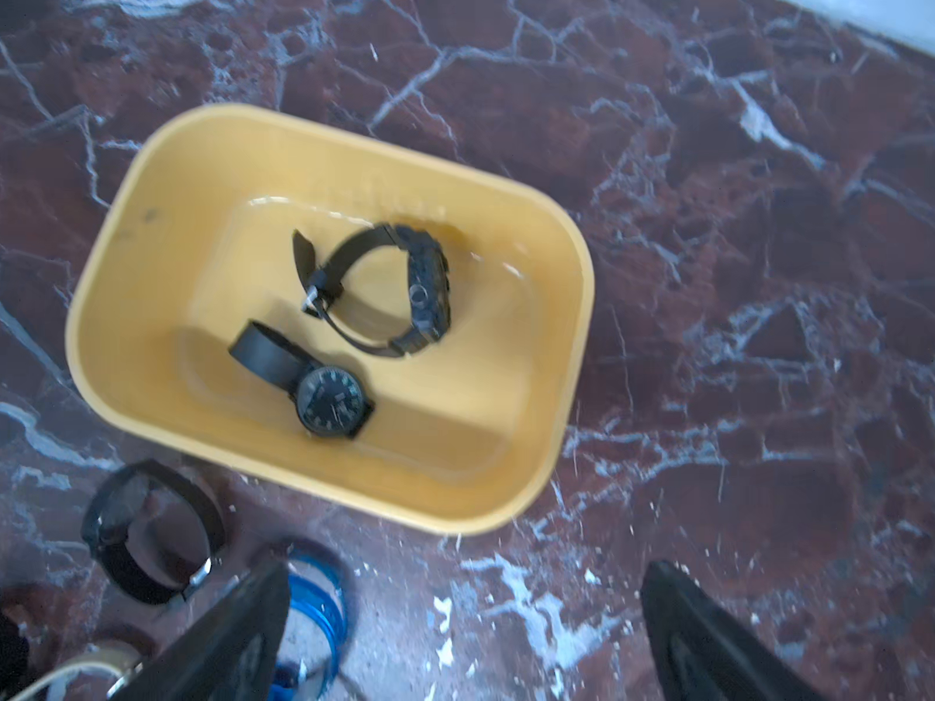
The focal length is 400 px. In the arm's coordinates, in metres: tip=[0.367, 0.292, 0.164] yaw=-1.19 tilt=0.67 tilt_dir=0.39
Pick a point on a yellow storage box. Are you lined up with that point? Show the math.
Yellow storage box: pixel (156, 273)
Going straight down, the gripper lands at: (465, 514)
Error right in the image ≈ -0.179 m
Error up in the image ≈ 0.117 m
Image right, in the arm's axes = (cos(yaw), sin(yaw)) = (cos(-1.19), sin(-1.19)) = (0.372, -0.928)
Image up, in the arm's axes = (-sin(yaw), cos(yaw)) = (0.928, 0.372)
Move = error right × image right + error up × image up = -0.179 × (0.372, -0.928) + 0.117 × (0.928, 0.372) = (0.042, 0.210) m
New position = tip + move = (0.367, 0.292) + (0.042, 0.210) = (0.409, 0.502) m
Distance to move = √(0.042² + 0.210²) = 0.214 m
Lined up (within 0.02 m)? 0.214 ≥ 0.02, so no
